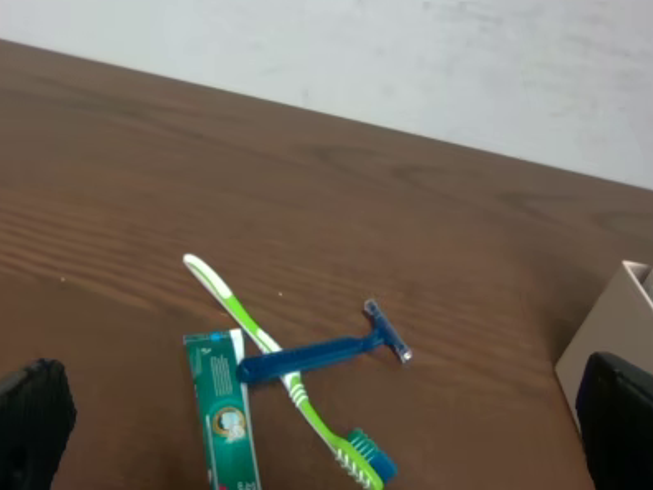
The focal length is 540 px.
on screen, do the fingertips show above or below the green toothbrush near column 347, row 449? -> Above.
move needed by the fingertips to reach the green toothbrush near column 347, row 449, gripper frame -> 1.7 centimeters to the right / 15.3 centimeters down / 10.7 centimeters forward.
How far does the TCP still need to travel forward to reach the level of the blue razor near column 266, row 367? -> 14.5 centimeters.
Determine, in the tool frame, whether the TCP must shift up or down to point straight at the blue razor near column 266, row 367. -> Down.
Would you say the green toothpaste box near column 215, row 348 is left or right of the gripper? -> Left.
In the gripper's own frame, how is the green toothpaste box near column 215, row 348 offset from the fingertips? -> 5.3 centimeters to the left / 13.2 centimeters down / 15.5 centimeters forward.
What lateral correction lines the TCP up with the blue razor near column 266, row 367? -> 2.4 centimeters to the left.
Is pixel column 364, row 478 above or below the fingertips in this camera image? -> Below.
